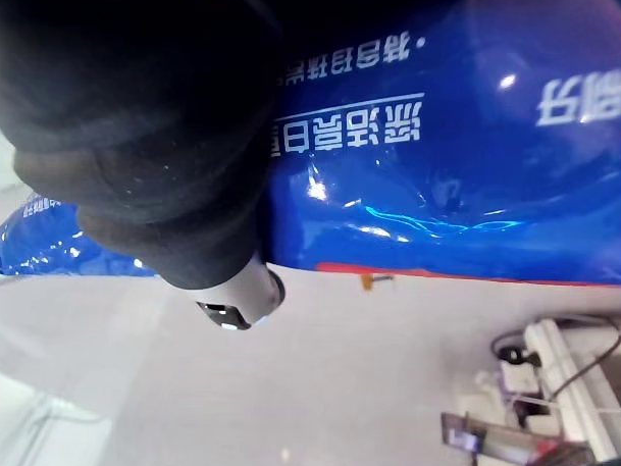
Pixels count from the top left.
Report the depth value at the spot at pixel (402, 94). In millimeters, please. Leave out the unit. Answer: 66
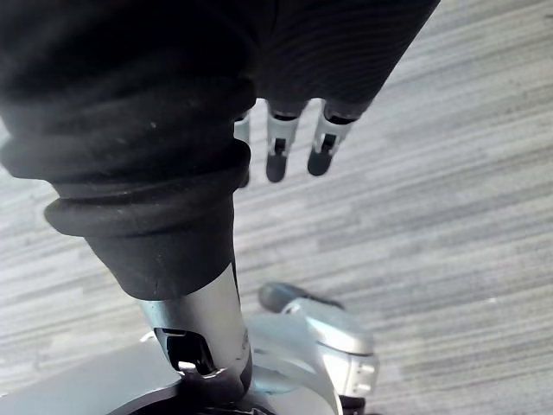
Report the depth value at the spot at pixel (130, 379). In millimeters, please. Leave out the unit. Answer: 143
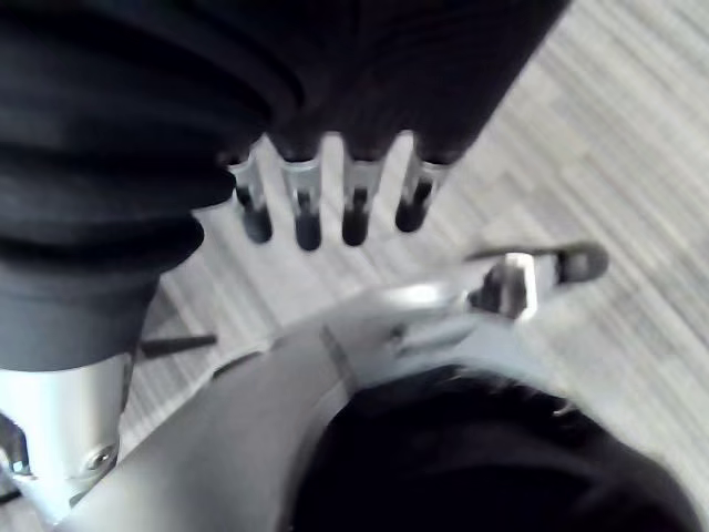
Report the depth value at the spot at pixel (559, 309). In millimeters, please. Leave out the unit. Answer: 513
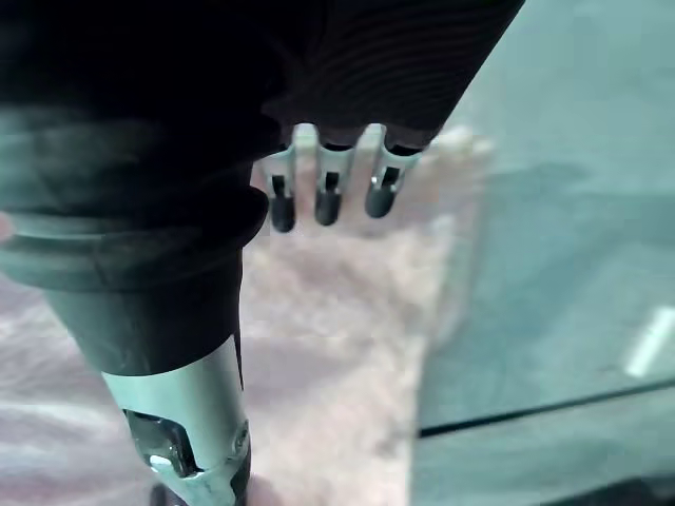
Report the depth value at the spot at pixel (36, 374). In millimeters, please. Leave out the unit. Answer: 225
